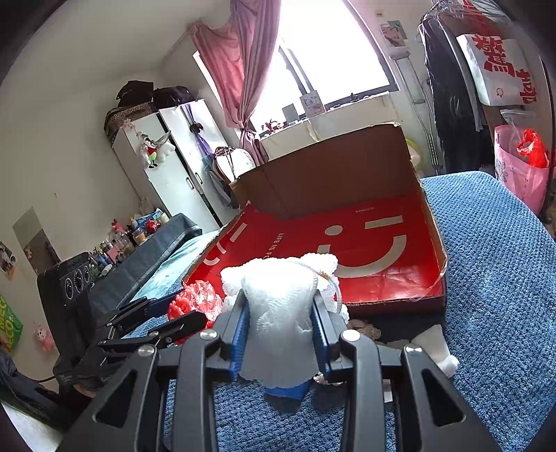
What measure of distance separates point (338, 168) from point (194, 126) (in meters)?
1.983

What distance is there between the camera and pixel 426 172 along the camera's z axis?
57.02 inches

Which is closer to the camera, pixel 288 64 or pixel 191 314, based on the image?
pixel 191 314

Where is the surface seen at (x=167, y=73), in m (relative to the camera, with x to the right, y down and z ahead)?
(-1.382, -2.080, 1.749)

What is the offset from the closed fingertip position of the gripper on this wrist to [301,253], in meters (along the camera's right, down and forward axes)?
(0.036, -0.017, 0.212)

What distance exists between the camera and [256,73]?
1549 mm

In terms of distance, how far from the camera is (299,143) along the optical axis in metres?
1.886

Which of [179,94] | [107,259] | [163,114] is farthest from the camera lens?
[179,94]

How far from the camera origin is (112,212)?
152.2 cm

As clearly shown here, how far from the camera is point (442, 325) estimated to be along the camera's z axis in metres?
0.141

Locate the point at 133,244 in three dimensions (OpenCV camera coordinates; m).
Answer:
(-1.122, 0.028, 1.378)

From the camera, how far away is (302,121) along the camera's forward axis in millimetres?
1747

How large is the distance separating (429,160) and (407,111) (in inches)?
17.92

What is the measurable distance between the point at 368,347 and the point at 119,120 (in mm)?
2148

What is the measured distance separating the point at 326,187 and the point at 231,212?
179.6 cm

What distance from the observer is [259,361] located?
0.093 metres

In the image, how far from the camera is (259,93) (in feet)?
5.612

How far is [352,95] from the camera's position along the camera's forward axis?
4.708ft

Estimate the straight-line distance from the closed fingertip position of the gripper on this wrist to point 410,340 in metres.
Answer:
0.130

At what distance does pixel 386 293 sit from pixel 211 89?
2505 millimetres

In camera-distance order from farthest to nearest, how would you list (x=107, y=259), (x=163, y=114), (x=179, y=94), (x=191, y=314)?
(x=179, y=94) > (x=163, y=114) > (x=107, y=259) > (x=191, y=314)

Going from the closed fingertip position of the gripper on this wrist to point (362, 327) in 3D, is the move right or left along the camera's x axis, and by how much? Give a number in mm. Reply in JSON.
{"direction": "right", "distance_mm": 74}

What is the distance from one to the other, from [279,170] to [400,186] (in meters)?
0.238

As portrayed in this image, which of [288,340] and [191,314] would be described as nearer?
[288,340]

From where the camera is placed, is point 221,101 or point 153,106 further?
point 221,101

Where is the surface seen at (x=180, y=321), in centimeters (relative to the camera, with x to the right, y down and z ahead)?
(-7.4, 6.0, 14.1)

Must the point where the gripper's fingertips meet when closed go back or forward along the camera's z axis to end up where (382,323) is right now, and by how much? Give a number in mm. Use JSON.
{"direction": "forward", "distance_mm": 51}
